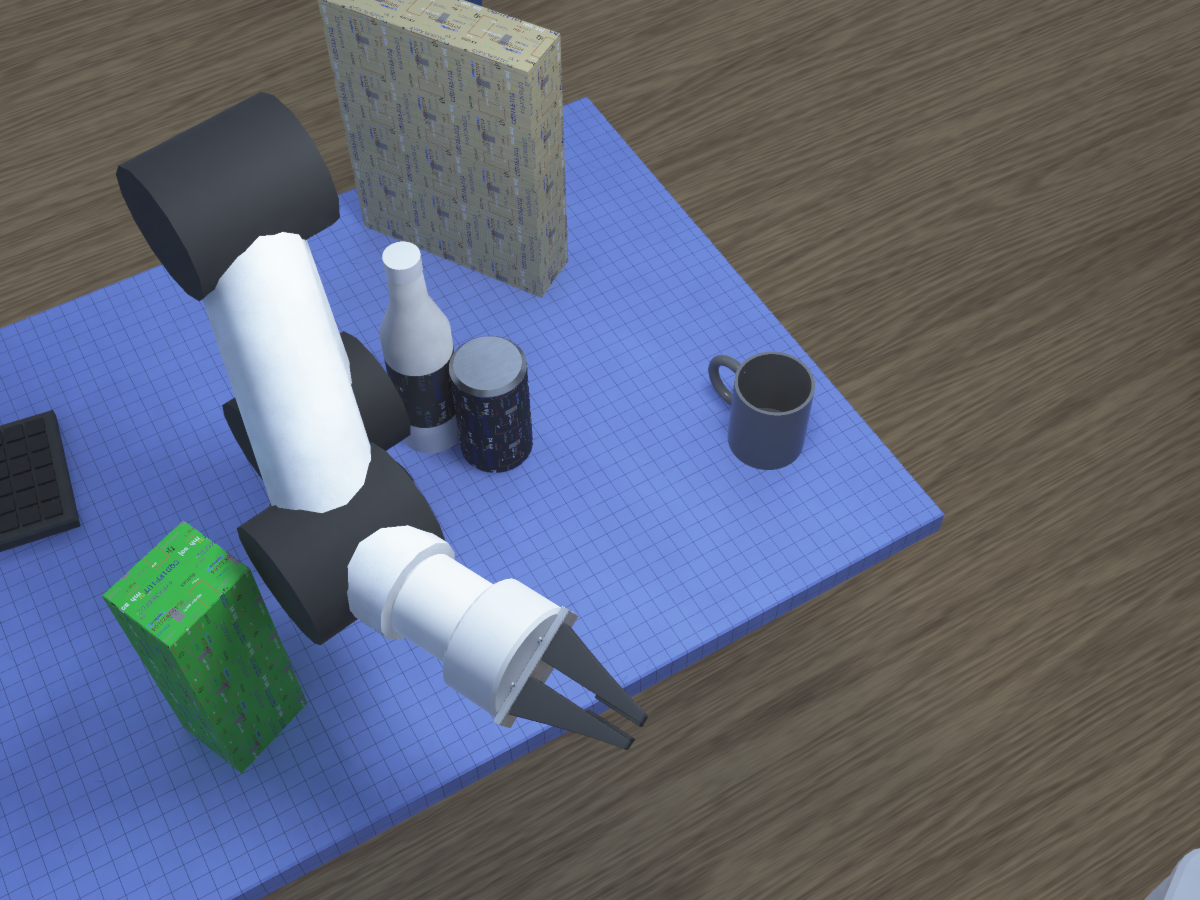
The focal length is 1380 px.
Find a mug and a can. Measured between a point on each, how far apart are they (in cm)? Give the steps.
Mug: pixel (769, 393), depth ≈ 126.6 cm
Can: pixel (492, 403), depth ≈ 115.9 cm
Offset in the image plane ≈ 24.6 cm
Depth offset = 126.6 - 115.9 = 10.7 cm
Total distance = √(offset in the image plane² + depth offset²) = √(24.6² + 10.7²) = 26.8 cm
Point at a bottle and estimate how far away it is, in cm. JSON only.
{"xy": [418, 351], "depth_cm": 114.5}
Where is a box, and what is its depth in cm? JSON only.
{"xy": [455, 132], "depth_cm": 123.9}
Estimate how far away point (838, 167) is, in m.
2.675
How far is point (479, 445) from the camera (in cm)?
121.2
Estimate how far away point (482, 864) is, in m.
1.902
